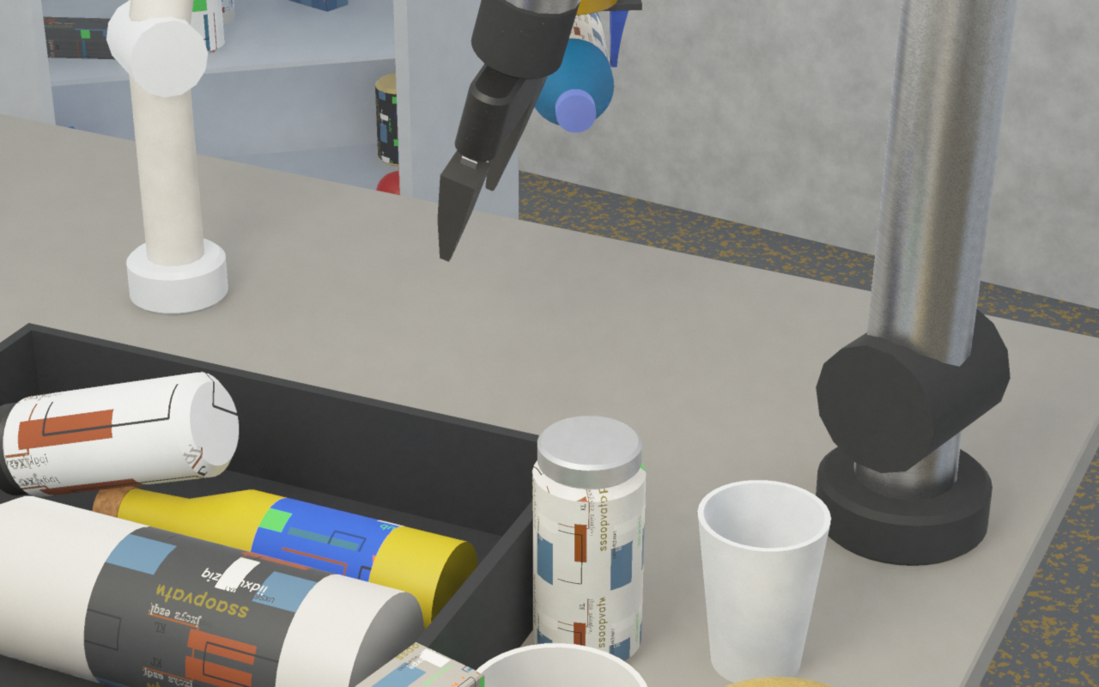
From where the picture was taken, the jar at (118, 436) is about 1.17 metres away.
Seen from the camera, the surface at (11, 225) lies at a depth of 1.67 metres.
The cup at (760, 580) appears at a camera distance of 1.09 metres.
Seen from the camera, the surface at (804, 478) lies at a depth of 1.33 metres.
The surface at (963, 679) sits 1.14 metres from the camera.
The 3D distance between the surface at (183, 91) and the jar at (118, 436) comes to 0.37 metres.
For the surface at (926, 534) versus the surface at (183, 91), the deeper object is the surface at (183, 91).
